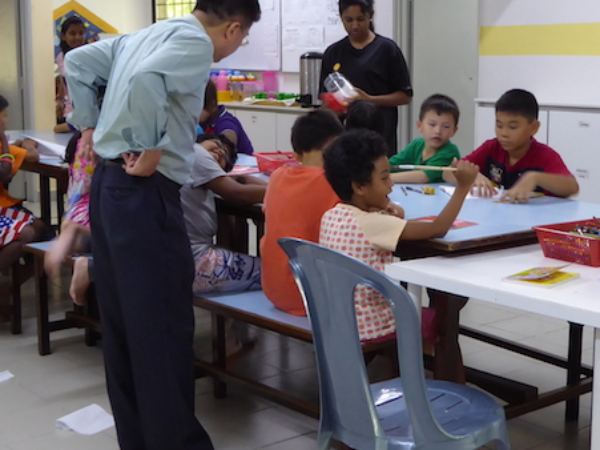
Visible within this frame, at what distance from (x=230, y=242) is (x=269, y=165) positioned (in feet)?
1.59

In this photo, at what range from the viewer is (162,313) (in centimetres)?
273

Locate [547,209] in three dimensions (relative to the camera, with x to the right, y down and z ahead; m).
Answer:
(0.81, -0.05, 3.05)

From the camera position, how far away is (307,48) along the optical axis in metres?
7.98

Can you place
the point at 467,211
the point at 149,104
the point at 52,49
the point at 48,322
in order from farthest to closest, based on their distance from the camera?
1. the point at 52,49
2. the point at 48,322
3. the point at 467,211
4. the point at 149,104

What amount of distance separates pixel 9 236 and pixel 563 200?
2.42 meters

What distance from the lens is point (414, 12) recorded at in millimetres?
7203

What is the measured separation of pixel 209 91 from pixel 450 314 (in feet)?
6.30

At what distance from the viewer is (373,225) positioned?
246 cm

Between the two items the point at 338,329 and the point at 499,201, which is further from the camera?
the point at 499,201

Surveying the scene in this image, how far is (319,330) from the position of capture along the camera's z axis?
2.12 m

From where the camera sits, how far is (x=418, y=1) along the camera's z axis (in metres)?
7.21

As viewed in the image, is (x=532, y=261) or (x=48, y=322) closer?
(x=532, y=261)

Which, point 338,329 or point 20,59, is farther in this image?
point 20,59

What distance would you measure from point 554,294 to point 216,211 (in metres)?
2.01

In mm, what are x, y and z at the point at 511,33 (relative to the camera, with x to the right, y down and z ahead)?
(1424, -1288, 6247)

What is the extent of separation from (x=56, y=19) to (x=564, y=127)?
19.0ft

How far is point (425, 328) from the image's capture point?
2.56 m

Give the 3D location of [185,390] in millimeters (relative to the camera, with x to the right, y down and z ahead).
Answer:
(-329, 480, 2806)

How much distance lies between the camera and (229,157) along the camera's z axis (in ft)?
13.1

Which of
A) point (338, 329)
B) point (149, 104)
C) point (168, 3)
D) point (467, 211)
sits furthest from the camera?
point (168, 3)

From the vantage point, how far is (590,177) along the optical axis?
17.4ft

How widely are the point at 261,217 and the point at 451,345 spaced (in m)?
1.35
